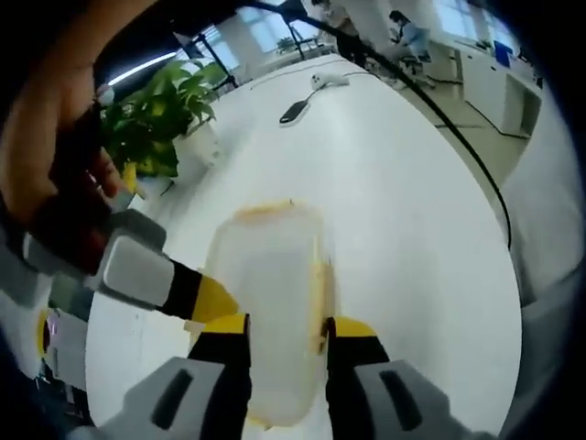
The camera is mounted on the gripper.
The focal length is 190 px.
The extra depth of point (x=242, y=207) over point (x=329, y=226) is 8.5 centimetres.
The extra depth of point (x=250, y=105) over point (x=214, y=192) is 30.5 centimetres.
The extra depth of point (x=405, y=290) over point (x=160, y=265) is 9.2 centimetres.
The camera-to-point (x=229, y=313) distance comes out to 10.4 centimetres.
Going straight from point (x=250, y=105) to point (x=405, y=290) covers 82.1 centimetres.
